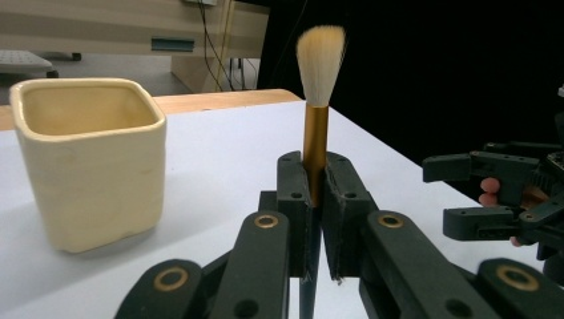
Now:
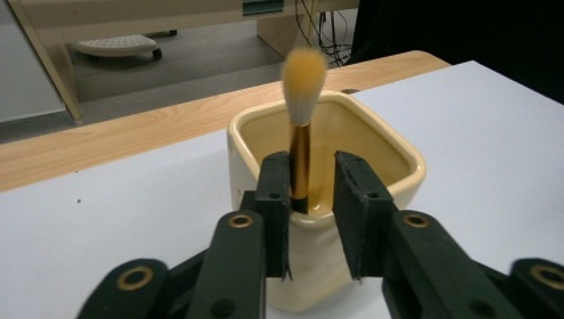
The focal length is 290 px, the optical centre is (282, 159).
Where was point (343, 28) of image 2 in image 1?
[253, 75]
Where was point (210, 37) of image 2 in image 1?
[120, 68]
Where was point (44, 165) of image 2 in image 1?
out of view
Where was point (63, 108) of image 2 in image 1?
out of view
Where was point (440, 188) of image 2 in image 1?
[252, 179]
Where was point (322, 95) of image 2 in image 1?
[116, 81]
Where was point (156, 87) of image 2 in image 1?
hidden
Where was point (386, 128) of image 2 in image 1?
[153, 104]
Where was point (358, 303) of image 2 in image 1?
[144, 254]
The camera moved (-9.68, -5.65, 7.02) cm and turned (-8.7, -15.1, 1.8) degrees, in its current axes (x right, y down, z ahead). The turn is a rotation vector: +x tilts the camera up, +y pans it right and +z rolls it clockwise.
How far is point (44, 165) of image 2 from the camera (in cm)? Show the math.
Match in image 1: out of view, so can't triangulate
Depth ≈ 28.6 cm
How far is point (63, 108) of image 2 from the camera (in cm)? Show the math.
Match in image 1: out of view, so can't triangulate
Depth ≈ 116.4 cm
